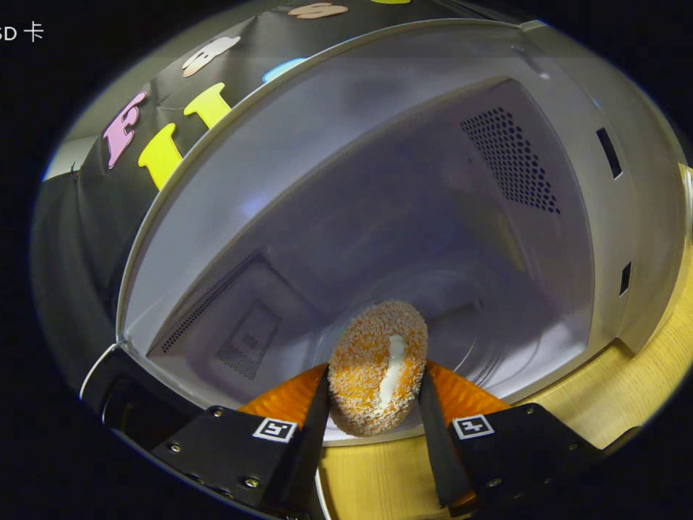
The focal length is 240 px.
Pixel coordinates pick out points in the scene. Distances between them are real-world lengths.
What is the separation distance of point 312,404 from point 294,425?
0.082ft

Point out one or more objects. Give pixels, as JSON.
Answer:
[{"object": "open microwave", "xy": [356, 181]}]

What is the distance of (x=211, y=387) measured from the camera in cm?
17.0

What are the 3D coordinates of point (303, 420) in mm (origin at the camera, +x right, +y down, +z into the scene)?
(-20, 74, 72)

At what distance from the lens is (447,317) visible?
0.20 meters

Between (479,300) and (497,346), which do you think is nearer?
(497,346)

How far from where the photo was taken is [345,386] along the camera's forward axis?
106mm

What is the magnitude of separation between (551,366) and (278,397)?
16.7cm

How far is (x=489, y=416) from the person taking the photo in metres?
0.05

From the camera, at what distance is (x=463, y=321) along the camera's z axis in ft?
0.59

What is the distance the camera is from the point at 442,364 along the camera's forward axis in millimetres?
158

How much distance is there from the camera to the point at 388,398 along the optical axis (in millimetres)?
95

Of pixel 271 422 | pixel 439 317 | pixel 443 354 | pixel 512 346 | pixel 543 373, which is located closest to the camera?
pixel 271 422

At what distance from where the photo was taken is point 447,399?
3.13 inches

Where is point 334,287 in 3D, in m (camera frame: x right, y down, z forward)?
(-0.018, 0.045, 0.340)

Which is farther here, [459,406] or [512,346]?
[512,346]

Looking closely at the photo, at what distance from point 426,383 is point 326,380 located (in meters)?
0.06

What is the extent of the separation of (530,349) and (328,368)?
0.471 ft
